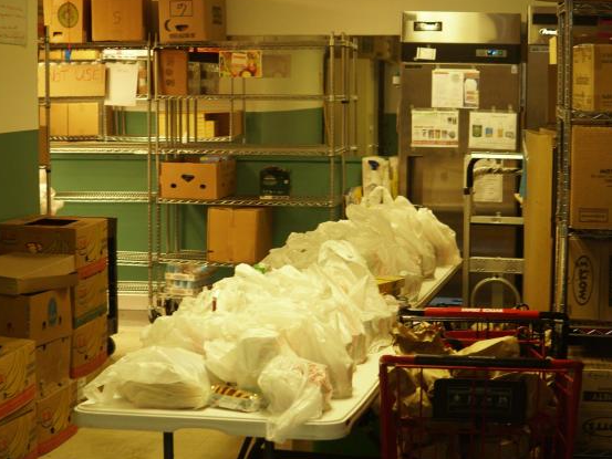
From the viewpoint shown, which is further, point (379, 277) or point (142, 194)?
point (142, 194)

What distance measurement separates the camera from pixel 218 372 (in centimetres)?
305

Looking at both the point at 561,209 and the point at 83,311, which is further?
the point at 83,311

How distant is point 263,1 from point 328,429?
5622 millimetres

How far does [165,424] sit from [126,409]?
13cm

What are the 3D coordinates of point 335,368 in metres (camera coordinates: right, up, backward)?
(0.08, -0.39, -3.09)

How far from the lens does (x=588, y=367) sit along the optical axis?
3586 mm

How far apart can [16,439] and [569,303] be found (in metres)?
2.28

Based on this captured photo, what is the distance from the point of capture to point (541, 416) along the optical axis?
2.95m

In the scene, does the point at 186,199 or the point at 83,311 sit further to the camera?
the point at 186,199

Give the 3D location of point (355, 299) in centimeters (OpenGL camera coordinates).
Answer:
(17, -23, -372)

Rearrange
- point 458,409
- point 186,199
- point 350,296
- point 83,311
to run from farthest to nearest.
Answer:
point 186,199 → point 83,311 → point 350,296 → point 458,409

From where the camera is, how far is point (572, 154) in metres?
3.85

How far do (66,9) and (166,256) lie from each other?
1864 mm

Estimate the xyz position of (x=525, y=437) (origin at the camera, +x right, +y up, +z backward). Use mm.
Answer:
(579, -551, -2986)

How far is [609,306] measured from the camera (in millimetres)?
3947

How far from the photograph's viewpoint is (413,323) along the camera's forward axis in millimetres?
3670

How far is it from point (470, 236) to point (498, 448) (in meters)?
4.01

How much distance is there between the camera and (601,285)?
3957 millimetres

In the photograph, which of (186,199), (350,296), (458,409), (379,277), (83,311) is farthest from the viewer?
(186,199)

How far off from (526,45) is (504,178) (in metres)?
0.93

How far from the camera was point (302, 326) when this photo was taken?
123 inches

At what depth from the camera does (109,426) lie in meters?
2.91
